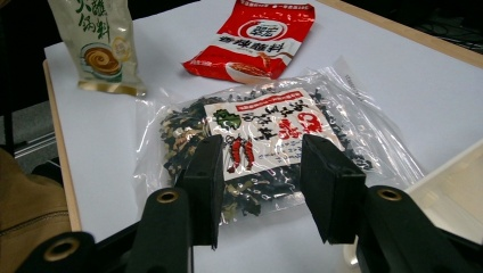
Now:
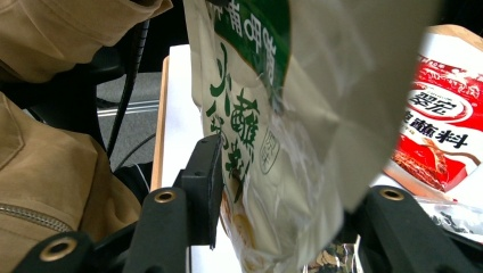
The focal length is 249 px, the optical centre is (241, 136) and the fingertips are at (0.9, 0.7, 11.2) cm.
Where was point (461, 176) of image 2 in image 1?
[282, 66]
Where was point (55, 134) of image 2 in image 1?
out of view
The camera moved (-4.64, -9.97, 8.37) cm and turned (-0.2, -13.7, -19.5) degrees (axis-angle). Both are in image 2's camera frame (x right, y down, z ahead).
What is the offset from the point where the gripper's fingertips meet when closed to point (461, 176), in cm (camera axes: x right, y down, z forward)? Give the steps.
Match in image 1: (282, 66)
Lens distortion: small
Without the rotation = (282, 66) rotated by (0.2, 13.7, 19.5) degrees = (370, 89)
Parallax in x = 370 - 461 = -91 px
Pixels from centre = 370 - 241 = 129 px
Depth = (focal length * move right - pixels from centre * move ahead) / parallax = (249 * (-4.64) - 129 * 8.37) / (-91) = (-1155.36 - 1079.73) / (-91) = -2235.09 / (-91) = 24.6 cm
Right of the camera ≈ 22.1 cm
Down from the camera ≈ 4.0 cm
Offset = (right, down, depth) - fingertips = (22.1, 4.0, 24.6) - (0.9, 0.7, 11.2) = (21.2, 3.3, 13.4) cm
Is that point where the fingertips would close? no
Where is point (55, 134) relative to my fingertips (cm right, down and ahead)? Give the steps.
Match in image 1: out of view, so can't triangulate
Depth by eye ≈ 23.4 cm
Right of the camera ≈ -17.7 cm
Down from the camera ≈ -0.2 cm
Offset = (right, down, depth) - fingertips = (-17.7, -0.2, 23.4) - (0.9, 0.7, 11.2) = (-18.6, -0.9, 12.2) cm
Is that point where the fingertips would close? no
